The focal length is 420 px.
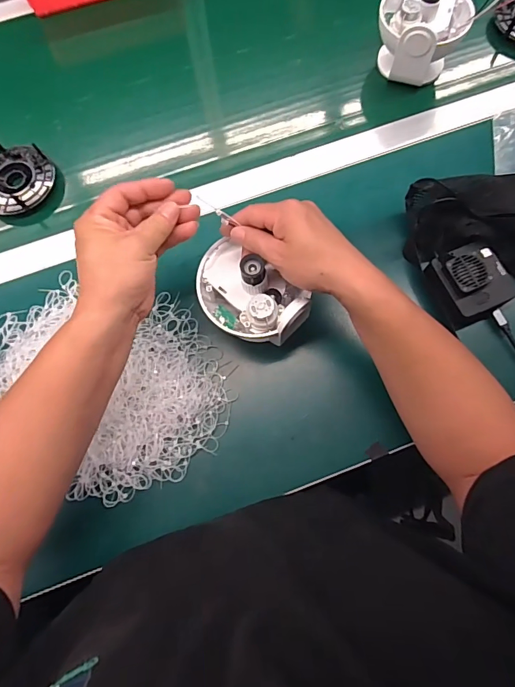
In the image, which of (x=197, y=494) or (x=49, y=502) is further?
(x=197, y=494)

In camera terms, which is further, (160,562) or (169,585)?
(160,562)

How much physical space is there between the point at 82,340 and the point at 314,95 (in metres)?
0.476

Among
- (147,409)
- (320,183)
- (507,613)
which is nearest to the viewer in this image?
(507,613)

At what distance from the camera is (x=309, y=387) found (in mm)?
480

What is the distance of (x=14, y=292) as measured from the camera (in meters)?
0.510

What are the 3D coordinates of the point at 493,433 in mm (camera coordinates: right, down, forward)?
(192, 72, 341)

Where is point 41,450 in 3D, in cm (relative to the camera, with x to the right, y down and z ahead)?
(-16.9, 8.2, 34.0)

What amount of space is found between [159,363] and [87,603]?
0.218m

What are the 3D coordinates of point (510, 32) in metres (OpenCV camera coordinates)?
(0.356, -0.440, 0.542)

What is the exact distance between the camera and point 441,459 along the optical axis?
0.387 m

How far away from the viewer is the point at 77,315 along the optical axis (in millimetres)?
345

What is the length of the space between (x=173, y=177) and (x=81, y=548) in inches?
17.81

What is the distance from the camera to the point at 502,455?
33.8 centimetres

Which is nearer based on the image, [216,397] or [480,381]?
[480,381]

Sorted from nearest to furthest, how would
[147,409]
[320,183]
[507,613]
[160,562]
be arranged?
[507,613] < [160,562] < [147,409] < [320,183]

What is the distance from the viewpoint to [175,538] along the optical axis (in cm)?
41.8

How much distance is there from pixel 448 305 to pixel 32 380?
16.56 inches

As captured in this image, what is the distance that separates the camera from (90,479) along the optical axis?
0.452 m

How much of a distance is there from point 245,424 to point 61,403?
19.4cm

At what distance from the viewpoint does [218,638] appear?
0.877ft

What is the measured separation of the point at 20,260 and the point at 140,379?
0.287m

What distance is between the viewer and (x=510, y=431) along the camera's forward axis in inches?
13.51
